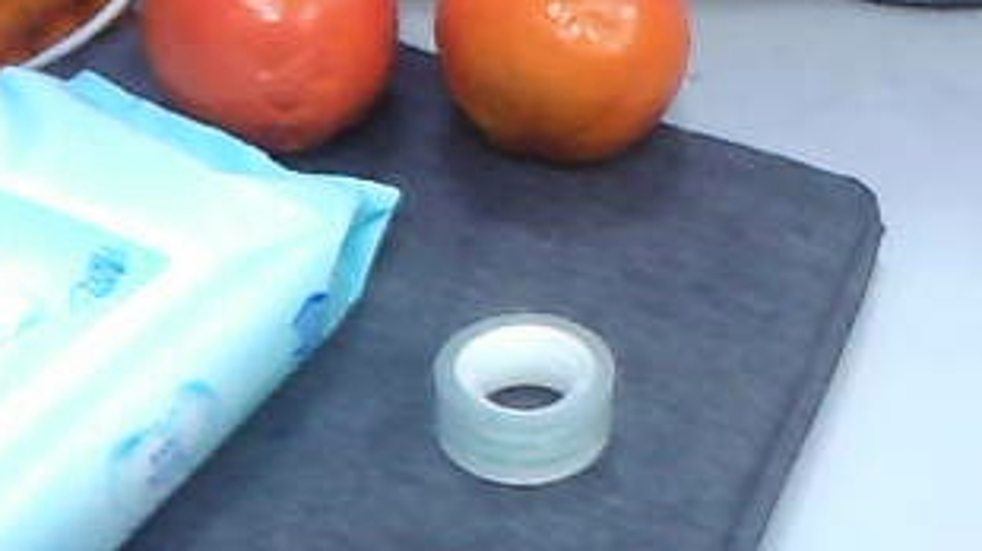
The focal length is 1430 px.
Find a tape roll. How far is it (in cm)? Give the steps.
Location: (524, 378)
Edge pixels: (435, 399), (609, 399)
Span in pixels = 609 - 435 = 174 px
Real span: about 4.4 cm
Distance = focal length * real span / span in pixels = 1430 * 4.4 / 174 = 36.2 cm
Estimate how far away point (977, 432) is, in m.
0.41
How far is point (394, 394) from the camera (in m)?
0.38
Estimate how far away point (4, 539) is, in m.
0.29
